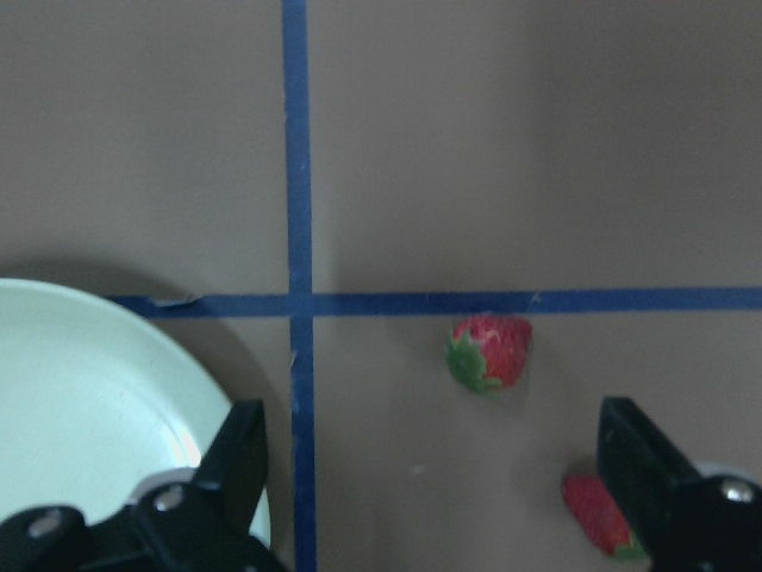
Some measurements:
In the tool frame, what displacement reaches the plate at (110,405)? Left by 5.1 inches; down by 1.1 inches; forward by 2.6 inches.
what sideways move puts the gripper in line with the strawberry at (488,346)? Right by 0.9 inches.
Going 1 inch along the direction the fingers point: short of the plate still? Yes.
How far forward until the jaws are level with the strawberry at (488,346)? 2.0 inches.
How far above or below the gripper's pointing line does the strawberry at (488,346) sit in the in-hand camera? Up by 0.2 inches.
